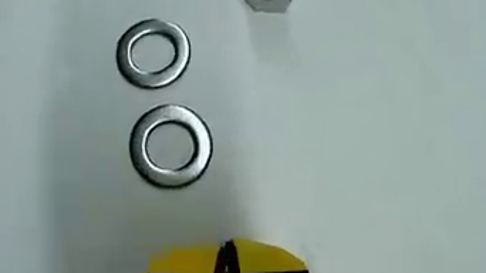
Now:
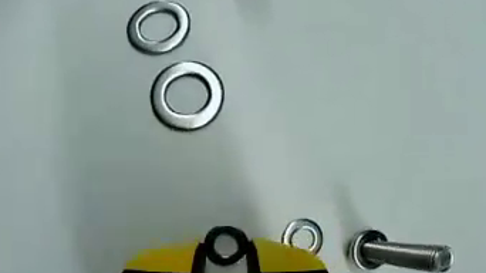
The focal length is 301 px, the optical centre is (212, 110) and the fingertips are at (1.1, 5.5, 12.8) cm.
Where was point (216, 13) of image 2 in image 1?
[224, 46]
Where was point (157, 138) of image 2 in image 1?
[131, 188]
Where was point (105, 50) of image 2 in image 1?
[91, 70]
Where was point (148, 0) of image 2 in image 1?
[147, 17]
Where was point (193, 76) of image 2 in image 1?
[182, 125]
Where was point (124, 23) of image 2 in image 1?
[116, 41]
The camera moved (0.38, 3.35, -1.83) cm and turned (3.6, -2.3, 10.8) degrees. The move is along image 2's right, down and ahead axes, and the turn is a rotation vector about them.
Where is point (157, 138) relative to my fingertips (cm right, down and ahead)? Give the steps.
Same point in image 1: (131, 188)
Lens distortion: small
Corrected for the turn = (131, 188) rotated by (-3.6, 2.3, -10.8) degrees = (160, 221)
Disparity in y = 221 - 138 = 83 px
Pixels from centre = 221 - 110 = 111 px
Depth = (focal length · move down - pixels from centre · move ahead) / disparity = (301 · 3.35 - 111 · (-1.83)) / 83 = (1008.35 - (-203.13)) / 83 = 1211.48 / 83 = 14.6 cm
Right of the camera = (x - centre x) · depth / focal length = (157 - 212) · 14.6 / 301 = -2.7 cm
Down from the camera = (y - centre y) · depth / focal length = (138 - 110) · 14.6 / 301 = 1.4 cm
Offset = (right, down, depth) - fingertips = (-2.7, 1.4, 14.6) - (1.1, 5.5, 12.8) = (-3.8, -4.1, 1.8) cm
If I closed now, would that point be between the fingertips? no
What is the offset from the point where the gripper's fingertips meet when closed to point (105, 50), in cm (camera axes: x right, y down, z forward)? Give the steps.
Same point in image 1: (91, 70)
Lens distortion: small
Corrected for the turn = (91, 70) rotated by (-3.6, 2.3, -10.8) degrees = (102, 111)
Disparity in y = 111 - 50 = 61 px
Pixels from centre = 111 - 110 = 1 px
Depth = (focal length · move down - pixels from centre · move ahead) / disparity = (301 · 3.35 - 1 · (-1.83)) / 61 = (1008.35 - (-1.83)) / 61 = 1010.18 / 61 = 16.6 cm
Right of the camera ≈ -6.3 cm
Down from the camera ≈ -3.5 cm
Offset = (right, down, depth) - fingertips = (-6.3, -3.5, 16.6) - (1.1, 5.5, 12.8) = (-7.4, -9.0, 3.8) cm
If I closed now, would that point be between the fingertips? no
